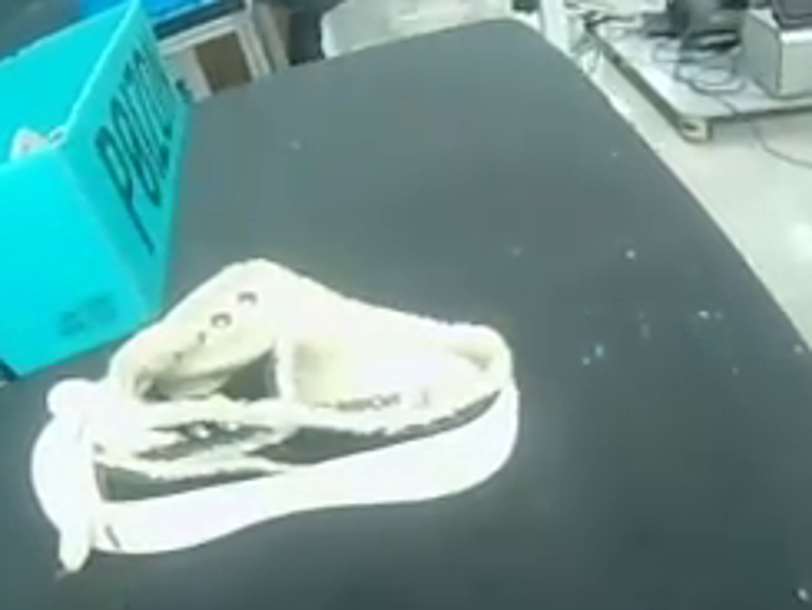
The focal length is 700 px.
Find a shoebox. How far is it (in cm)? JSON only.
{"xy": [8, 240], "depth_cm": 39.9}
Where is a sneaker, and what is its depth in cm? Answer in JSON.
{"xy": [293, 432], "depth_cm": 29.1}
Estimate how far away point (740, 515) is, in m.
0.288
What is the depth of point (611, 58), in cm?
212.3
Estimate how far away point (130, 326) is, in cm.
47.3
